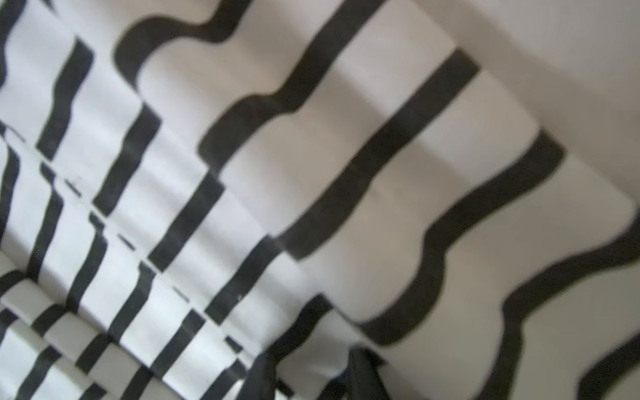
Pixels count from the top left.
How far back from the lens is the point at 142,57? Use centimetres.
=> roughly 6.7cm
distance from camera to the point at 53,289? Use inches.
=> roughly 4.9in
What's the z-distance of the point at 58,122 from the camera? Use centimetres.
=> roughly 8.5cm
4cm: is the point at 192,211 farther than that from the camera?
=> yes
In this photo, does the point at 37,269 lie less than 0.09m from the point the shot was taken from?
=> no
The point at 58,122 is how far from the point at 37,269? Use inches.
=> roughly 2.5in
